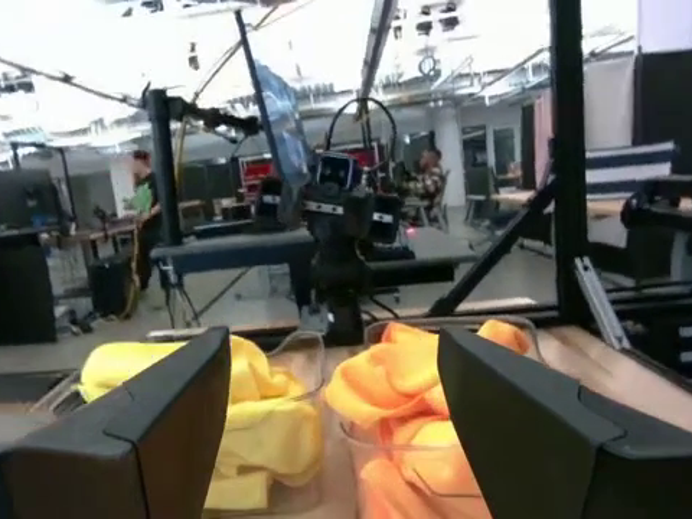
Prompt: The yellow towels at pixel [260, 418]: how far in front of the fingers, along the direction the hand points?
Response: 20.1 centimetres

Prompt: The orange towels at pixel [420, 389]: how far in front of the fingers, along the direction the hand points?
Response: 21.4 centimetres

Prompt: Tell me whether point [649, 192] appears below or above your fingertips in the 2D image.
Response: Above

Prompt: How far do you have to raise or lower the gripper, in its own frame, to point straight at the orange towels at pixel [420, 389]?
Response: Down 16.3 centimetres

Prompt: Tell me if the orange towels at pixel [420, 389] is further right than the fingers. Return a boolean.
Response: True

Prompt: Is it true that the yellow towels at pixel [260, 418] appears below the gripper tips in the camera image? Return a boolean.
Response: True

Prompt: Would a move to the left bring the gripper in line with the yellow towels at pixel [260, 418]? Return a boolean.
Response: True

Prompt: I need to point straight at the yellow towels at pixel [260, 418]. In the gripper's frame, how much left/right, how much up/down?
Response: Left 3.7 centimetres and down 17.9 centimetres

